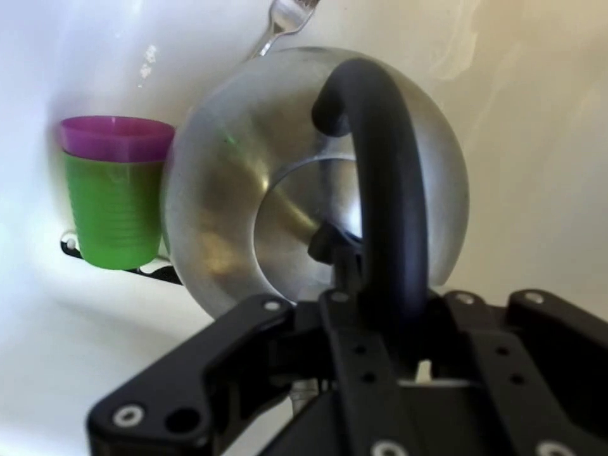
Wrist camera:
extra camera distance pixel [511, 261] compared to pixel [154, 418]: 31.9cm
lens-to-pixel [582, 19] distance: 36.6cm
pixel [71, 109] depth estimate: 33.6cm
